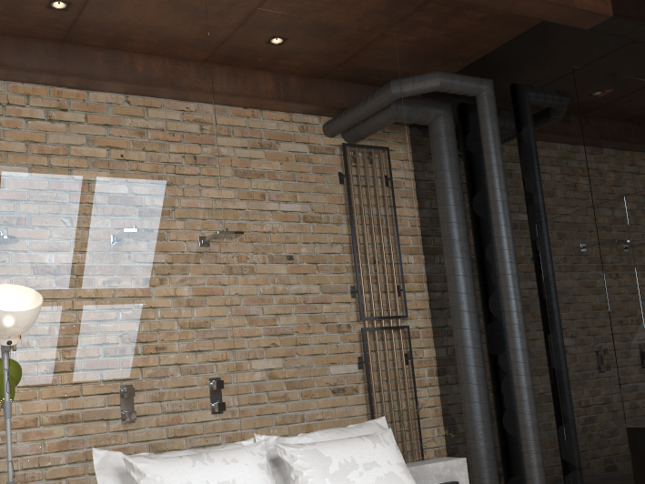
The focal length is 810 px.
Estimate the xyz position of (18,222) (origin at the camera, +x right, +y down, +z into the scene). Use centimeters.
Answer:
(-152, -10, 403)

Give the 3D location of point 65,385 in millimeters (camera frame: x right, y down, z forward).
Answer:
(-1281, 713, 3981)

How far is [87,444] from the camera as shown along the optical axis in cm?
398

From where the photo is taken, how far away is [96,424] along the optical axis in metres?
4.02

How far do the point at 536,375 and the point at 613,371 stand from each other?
0.66 m

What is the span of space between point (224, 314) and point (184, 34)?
165cm

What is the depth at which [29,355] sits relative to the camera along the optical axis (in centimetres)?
392

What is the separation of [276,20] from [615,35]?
2.14 m

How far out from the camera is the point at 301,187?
16.3 ft

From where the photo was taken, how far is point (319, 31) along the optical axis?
528 centimetres

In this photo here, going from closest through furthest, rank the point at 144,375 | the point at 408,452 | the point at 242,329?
the point at 144,375 → the point at 242,329 → the point at 408,452

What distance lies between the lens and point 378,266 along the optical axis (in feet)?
16.9

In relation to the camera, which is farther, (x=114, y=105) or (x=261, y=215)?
(x=261, y=215)

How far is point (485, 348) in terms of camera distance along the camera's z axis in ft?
20.0

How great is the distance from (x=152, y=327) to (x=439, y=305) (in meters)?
2.93

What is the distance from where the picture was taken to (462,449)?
247 inches

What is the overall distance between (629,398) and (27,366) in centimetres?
354

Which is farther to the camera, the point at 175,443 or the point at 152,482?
the point at 175,443

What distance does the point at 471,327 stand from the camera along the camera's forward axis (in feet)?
19.5

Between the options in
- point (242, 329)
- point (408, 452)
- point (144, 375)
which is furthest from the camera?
point (408, 452)

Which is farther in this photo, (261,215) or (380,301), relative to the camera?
(380,301)

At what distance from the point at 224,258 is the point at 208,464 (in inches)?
50.4

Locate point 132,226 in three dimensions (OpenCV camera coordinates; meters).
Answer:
(-1.02, -0.08, 4.34)
